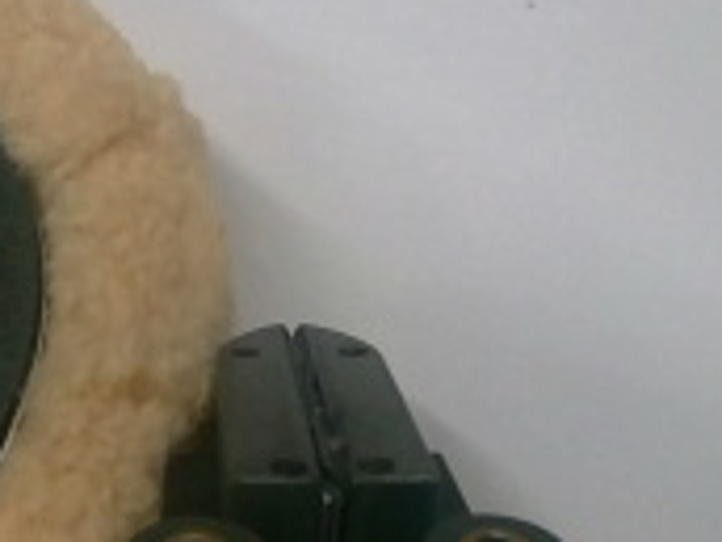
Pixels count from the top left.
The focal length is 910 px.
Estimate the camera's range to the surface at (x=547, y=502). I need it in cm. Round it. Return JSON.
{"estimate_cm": 12}

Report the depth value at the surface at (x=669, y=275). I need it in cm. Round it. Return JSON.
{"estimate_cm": 14}

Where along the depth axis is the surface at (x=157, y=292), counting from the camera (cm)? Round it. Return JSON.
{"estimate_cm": 10}

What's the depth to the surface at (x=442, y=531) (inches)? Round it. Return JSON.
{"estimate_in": 3}

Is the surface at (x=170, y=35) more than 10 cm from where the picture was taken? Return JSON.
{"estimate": true}

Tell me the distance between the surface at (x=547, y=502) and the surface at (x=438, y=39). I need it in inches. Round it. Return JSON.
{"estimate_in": 3}

